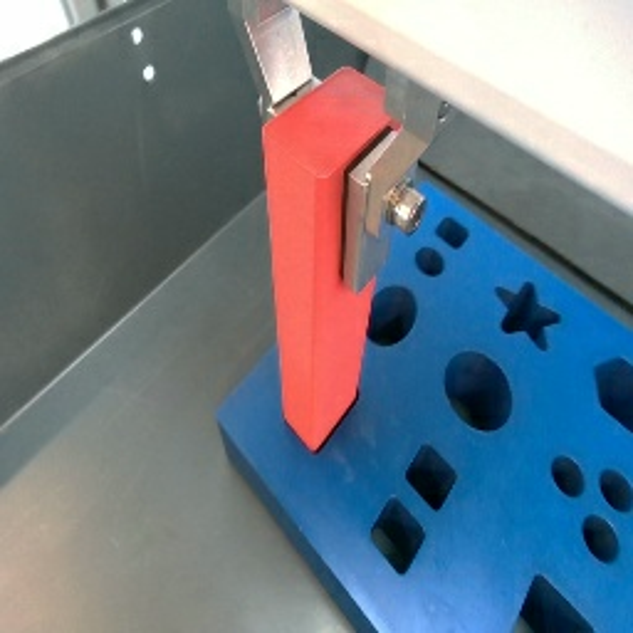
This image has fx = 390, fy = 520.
Could you tell me how far apart the spot at (102, 312) and the spot at (510, 404) really are, in cm? -> 30.7 centimetres.
How far into the scene is the spot at (312, 330), counting from the camera, in cm? -> 14.7 centimetres.
Depth of the spot at (248, 480) from the viewer, in cm? -> 25.3 centimetres.
